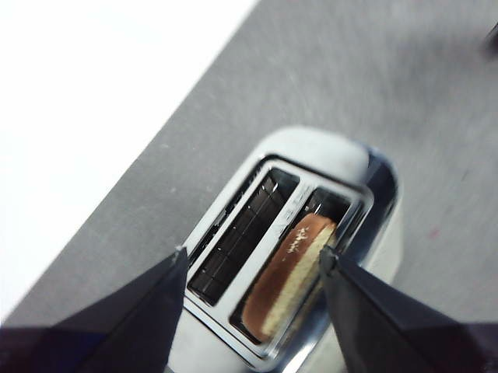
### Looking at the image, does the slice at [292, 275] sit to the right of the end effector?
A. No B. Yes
B

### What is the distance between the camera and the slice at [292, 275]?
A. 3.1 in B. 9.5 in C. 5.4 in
B

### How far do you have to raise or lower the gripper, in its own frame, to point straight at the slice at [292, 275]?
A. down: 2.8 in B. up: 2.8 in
A

